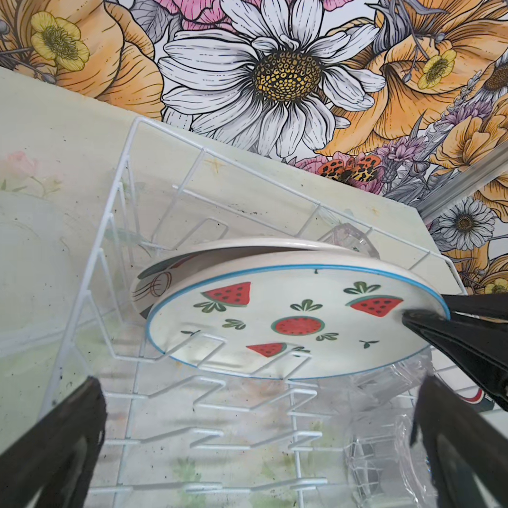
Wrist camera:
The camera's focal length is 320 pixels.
[INFO] the watermelon-print plate seen at (320, 302) distance from fingertips: 122 millimeters
[INFO] left or right from the fingertips to the dish rack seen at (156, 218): left
[INFO] the dish rack offset from fingertips along pointing direction: 262 millimeters
